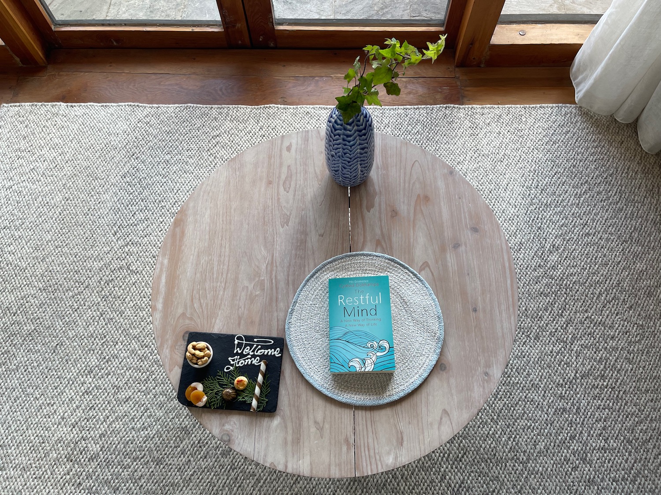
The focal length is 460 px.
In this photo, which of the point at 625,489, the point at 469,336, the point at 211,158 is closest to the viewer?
the point at 469,336

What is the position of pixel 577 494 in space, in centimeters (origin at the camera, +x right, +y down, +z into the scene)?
(69, 70, 130)

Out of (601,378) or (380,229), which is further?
(601,378)

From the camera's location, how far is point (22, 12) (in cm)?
197

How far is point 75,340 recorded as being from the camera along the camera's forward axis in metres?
1.51

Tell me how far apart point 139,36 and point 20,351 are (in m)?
1.43

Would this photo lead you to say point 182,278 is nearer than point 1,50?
Yes

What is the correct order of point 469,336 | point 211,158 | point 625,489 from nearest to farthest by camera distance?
1. point 469,336
2. point 625,489
3. point 211,158

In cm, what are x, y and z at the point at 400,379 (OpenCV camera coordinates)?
(15, 28, 99)

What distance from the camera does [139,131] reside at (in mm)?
1906

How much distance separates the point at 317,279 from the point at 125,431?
2.62ft

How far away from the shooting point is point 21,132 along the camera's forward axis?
191 centimetres

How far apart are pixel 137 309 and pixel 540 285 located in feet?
4.46

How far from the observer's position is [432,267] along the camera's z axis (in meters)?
1.11

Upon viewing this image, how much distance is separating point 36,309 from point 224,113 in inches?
40.2

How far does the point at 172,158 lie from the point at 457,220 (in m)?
1.19

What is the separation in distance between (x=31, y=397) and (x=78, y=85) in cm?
135

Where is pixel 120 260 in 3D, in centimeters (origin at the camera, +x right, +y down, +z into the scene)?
(-74, 4, 163)

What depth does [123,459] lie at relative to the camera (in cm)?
135

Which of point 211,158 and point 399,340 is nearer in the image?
point 399,340

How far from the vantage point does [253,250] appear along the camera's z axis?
115 cm

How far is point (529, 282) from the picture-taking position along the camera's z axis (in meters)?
1.58

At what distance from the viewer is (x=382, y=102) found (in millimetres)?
1974
